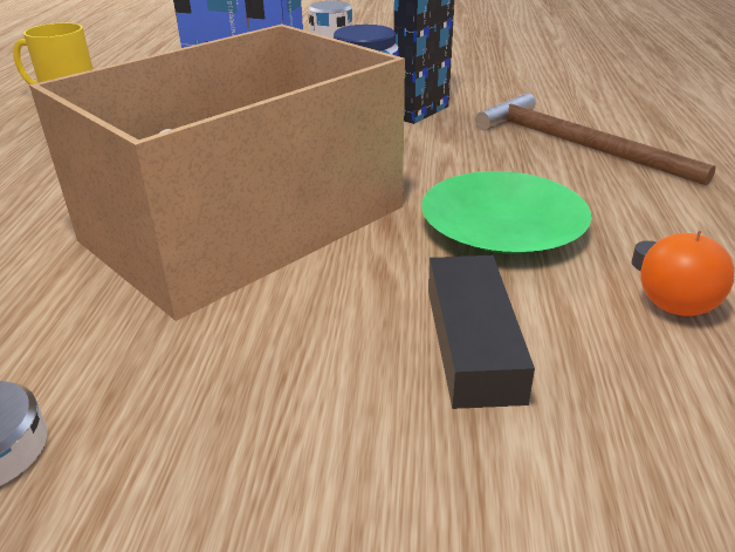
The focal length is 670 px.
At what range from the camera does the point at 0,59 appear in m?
1.290

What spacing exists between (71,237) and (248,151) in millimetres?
270

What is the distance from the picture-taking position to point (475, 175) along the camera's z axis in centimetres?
79.3

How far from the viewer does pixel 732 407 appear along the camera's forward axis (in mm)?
509

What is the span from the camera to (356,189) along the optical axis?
71.1 cm

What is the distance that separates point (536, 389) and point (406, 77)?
22.61 inches

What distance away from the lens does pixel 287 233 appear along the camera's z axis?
26.19 inches

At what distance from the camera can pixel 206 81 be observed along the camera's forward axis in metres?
0.756

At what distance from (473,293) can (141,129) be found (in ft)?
1.324

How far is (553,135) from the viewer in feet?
3.073

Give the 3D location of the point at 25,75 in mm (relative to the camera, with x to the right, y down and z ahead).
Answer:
(-541, -316, 1070)

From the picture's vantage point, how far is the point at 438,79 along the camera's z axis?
0.996 meters

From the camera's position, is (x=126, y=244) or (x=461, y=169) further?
(x=461, y=169)

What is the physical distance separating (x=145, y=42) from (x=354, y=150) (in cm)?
88.0

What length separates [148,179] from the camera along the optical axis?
53.3 cm

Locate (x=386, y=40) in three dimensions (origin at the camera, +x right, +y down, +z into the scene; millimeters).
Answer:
(24, -295, 848)

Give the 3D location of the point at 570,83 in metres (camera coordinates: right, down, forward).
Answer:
(0.340, -0.321, 1.126)

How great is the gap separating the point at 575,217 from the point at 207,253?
1.268ft

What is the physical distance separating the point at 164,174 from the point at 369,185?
0.808 ft
